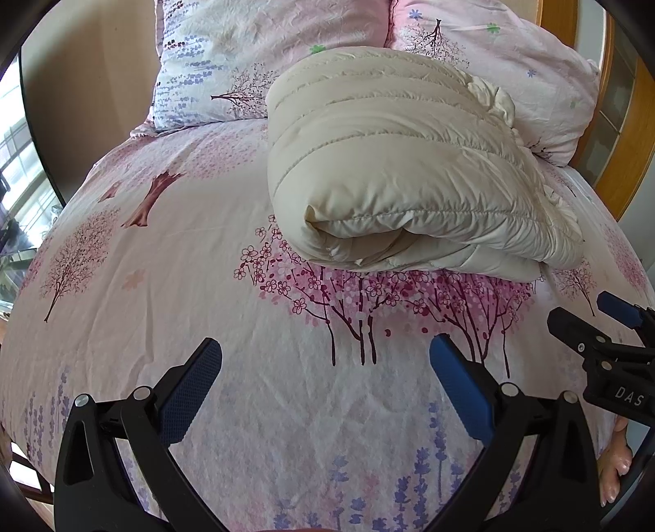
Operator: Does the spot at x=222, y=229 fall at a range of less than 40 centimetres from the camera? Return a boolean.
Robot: true
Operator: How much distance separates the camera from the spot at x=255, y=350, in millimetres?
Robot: 128 millimetres
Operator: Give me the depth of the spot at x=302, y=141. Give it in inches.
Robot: 4.4 inches
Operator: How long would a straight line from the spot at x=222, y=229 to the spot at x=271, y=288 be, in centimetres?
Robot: 7.2 centimetres
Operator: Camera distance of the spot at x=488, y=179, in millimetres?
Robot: 100 millimetres
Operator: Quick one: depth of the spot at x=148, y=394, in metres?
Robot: 0.061 metres
